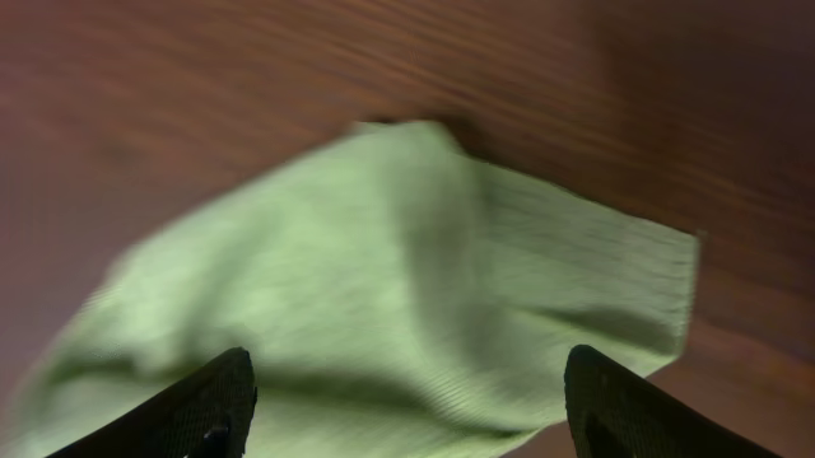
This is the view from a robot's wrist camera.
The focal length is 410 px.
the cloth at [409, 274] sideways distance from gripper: right 2 mm
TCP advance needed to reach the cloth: 99 mm
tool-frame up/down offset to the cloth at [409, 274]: down 31 mm
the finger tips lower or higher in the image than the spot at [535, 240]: lower
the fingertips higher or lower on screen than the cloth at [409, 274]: lower
